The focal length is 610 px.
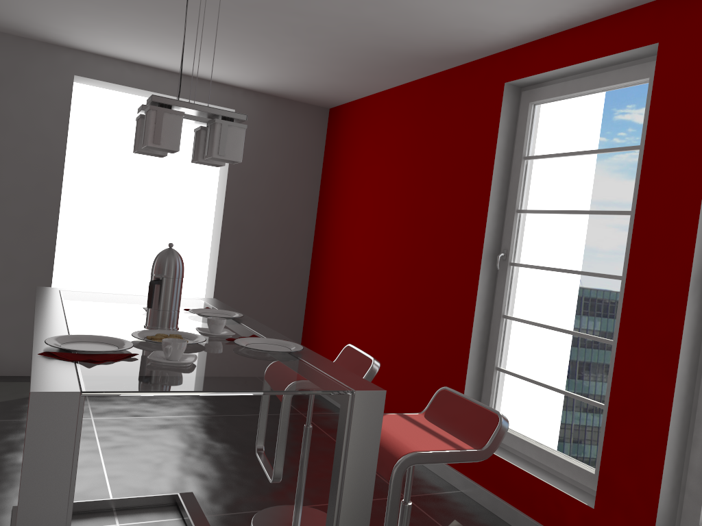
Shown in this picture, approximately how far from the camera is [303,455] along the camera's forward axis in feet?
9.28

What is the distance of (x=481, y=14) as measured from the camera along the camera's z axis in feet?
10.2

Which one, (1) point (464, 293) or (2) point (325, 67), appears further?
(2) point (325, 67)

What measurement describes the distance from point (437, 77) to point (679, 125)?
1.96m

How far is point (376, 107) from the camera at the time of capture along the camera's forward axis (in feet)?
16.2

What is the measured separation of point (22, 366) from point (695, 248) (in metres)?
4.69

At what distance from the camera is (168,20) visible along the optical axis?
381 cm

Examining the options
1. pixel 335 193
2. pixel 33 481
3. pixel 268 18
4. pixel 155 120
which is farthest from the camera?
pixel 335 193

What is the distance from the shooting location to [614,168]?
2.97 metres

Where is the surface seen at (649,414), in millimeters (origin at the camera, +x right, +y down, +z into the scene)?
(1252, 634, 2549)

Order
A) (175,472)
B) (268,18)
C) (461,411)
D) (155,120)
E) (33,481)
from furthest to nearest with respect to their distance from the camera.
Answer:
(268,18)
(175,472)
(461,411)
(155,120)
(33,481)

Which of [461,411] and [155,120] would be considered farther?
[461,411]

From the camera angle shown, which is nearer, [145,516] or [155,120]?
[155,120]

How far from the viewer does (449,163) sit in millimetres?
3982

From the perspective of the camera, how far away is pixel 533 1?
288 centimetres

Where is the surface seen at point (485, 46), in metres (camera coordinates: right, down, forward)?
(0.79, -1.27, 3.58)

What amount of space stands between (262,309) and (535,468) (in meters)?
3.11

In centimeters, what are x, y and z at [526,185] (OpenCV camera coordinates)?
(101, -45, 350)

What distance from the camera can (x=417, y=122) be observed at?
4.37m

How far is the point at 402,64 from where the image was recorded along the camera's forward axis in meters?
4.12

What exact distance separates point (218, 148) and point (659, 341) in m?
1.94

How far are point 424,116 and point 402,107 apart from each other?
0.34 m

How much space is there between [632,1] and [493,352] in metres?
1.96
